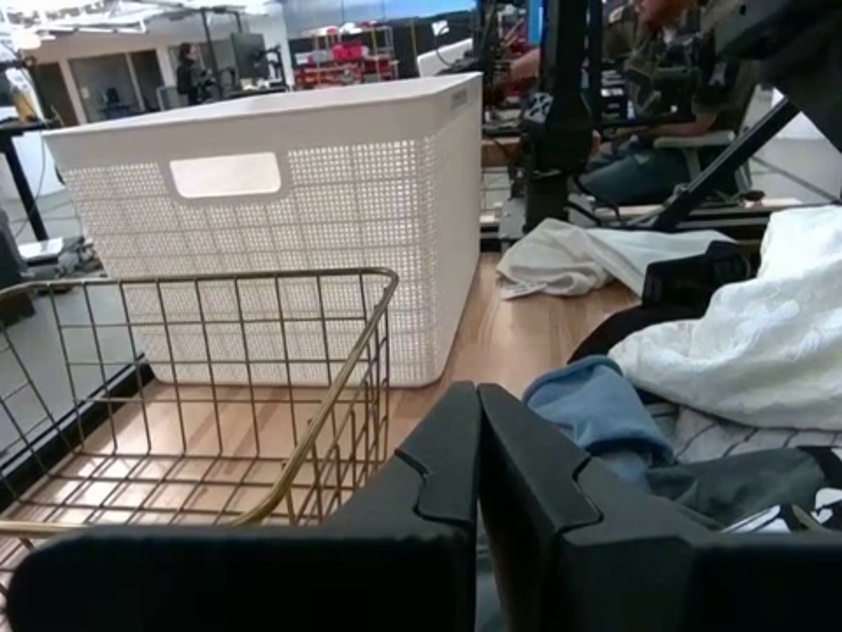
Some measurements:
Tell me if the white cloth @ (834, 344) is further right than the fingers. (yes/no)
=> Yes.
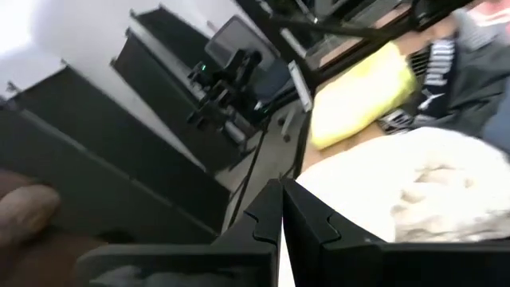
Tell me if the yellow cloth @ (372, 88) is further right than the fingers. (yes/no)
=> Yes.
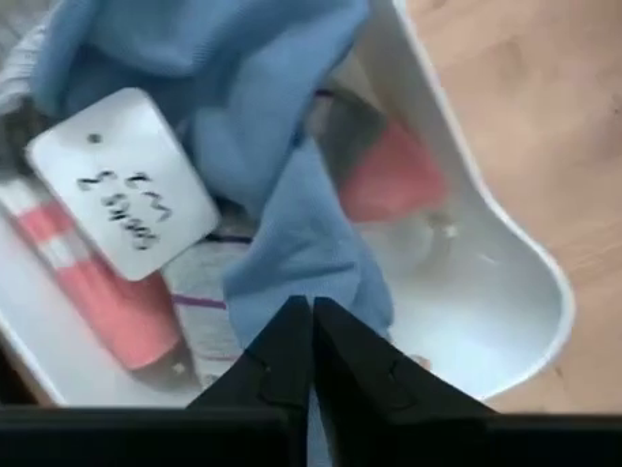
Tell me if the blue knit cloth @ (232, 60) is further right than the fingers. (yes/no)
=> No.
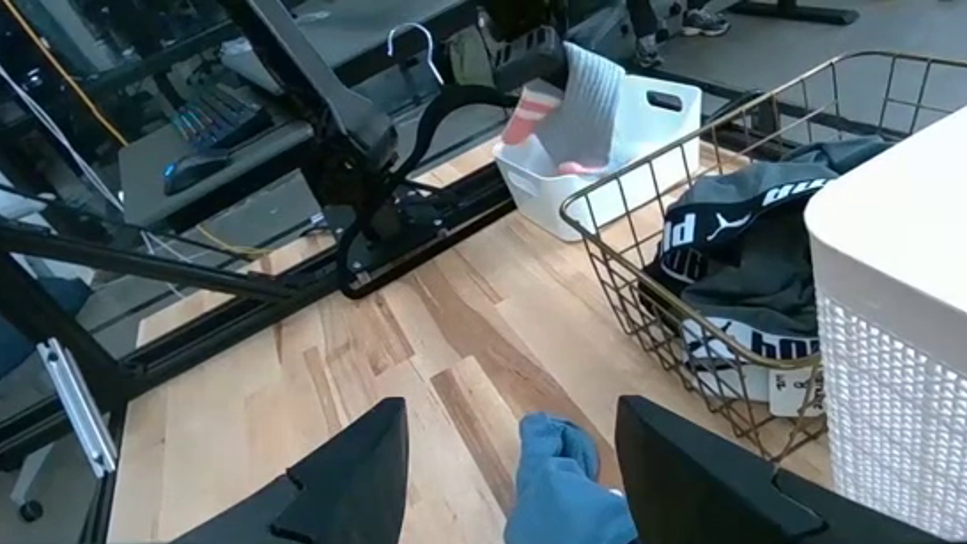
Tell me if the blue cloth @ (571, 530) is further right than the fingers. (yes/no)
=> Yes.
